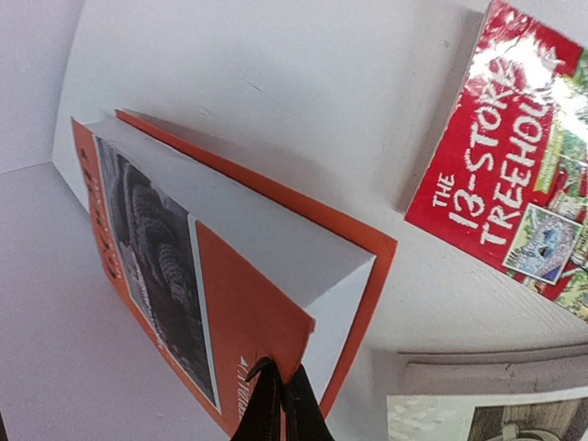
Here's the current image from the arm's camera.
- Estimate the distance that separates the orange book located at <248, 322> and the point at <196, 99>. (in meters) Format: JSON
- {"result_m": 0.187}
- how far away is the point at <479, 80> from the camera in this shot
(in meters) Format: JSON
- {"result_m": 0.123}
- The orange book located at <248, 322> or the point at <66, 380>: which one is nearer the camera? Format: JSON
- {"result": "orange book located at <248, 322>"}
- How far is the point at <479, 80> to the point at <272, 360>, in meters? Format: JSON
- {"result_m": 0.152}
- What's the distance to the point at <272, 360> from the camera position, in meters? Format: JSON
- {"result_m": 0.092}
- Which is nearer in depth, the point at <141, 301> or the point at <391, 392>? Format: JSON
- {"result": "point at <391, 392>"}
